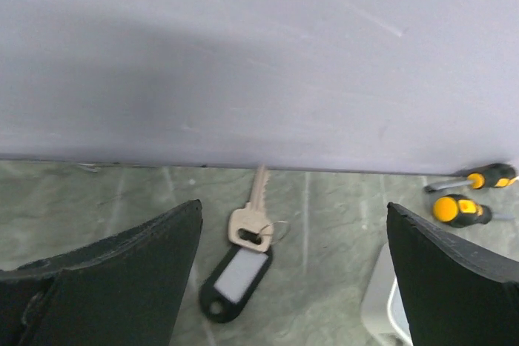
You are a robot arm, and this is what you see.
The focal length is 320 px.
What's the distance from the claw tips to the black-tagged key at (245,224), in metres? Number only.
0.036
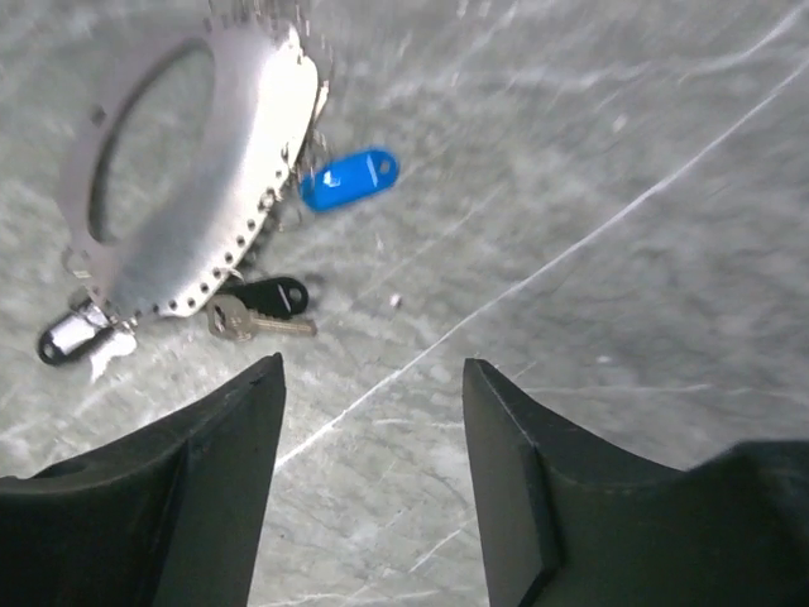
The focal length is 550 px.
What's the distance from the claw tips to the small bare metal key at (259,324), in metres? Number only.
0.136
